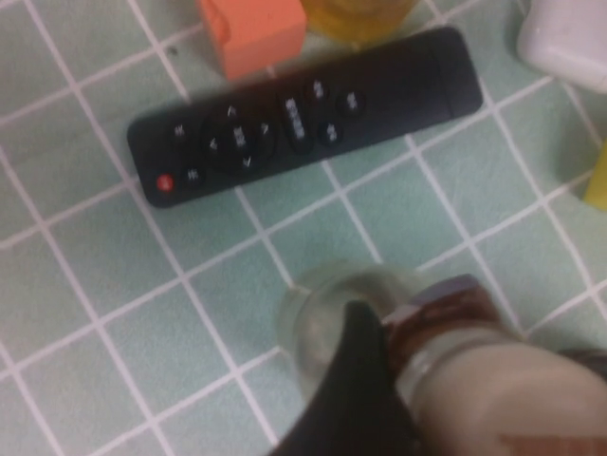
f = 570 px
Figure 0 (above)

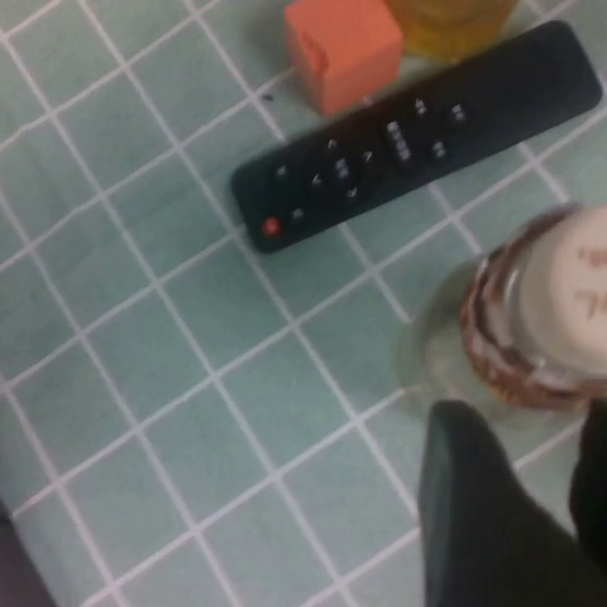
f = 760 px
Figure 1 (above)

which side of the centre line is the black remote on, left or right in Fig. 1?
right
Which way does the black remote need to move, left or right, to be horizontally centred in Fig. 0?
right
